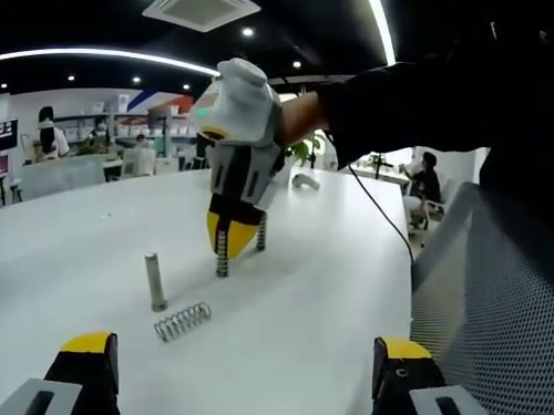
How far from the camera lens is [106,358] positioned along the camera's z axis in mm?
58

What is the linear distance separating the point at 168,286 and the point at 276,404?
17.5 cm

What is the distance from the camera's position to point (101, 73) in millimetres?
2920

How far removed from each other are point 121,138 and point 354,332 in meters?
4.697

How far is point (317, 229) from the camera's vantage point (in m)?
0.472

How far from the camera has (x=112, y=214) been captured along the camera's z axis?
46.3 centimetres

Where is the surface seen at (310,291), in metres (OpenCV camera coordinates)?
(0.040, 0.094, 0.253)

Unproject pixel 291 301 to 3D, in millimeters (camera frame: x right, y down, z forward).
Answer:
(17, 98, 232)

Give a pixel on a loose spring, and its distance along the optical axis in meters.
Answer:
(183, 322), 0.177 meters

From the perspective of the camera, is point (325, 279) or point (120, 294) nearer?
point (120, 294)

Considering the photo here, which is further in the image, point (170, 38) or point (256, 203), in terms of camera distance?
point (170, 38)

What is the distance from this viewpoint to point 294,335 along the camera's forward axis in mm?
181

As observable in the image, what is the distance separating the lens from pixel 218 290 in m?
0.236

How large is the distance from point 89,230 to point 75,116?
14.413 ft

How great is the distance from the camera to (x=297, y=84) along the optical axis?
4.652 meters

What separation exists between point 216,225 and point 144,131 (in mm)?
4612

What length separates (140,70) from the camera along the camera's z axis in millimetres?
3468

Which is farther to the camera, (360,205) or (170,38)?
(170,38)
